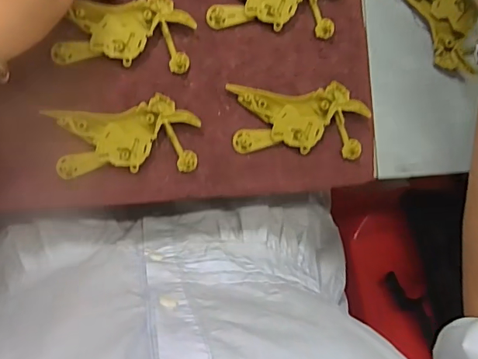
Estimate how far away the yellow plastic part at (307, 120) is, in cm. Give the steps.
Edge pixels: (232, 143), (361, 144)
Real span ≈ 9.7 cm
Span in the image = √((361 - 232)² + (144 - 143)²) = 129 px
Focal length ≈ 440 px
Distance = focal length × real span / span in the image = 440 × 9.7 / 129 = 33.1 cm
